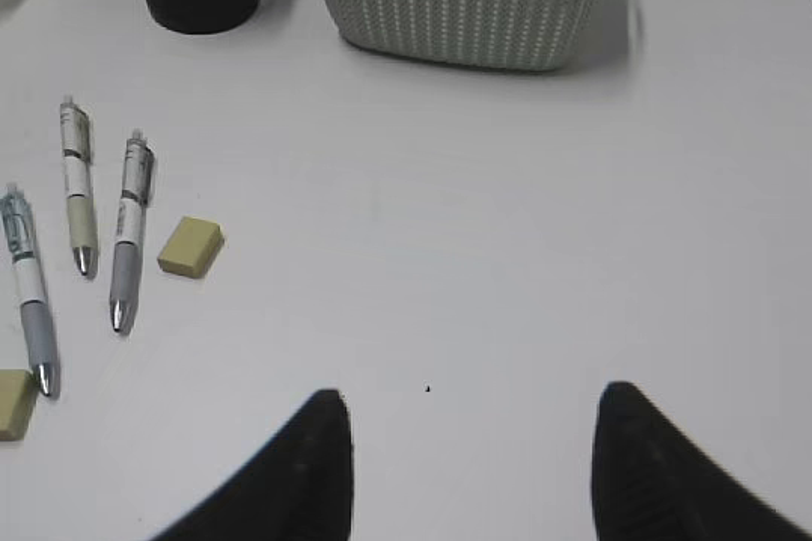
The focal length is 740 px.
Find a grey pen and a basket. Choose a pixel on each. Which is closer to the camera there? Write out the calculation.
Grey pen: at (15, 210), depth: about 40.1 cm
Basket: at (514, 14), depth: about 45.5 cm
Compare the depths: 40.1 < 45.5
Closer to the camera: grey pen
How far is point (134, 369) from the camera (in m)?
0.356
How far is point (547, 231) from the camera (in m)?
0.422
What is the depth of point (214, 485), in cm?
32.6
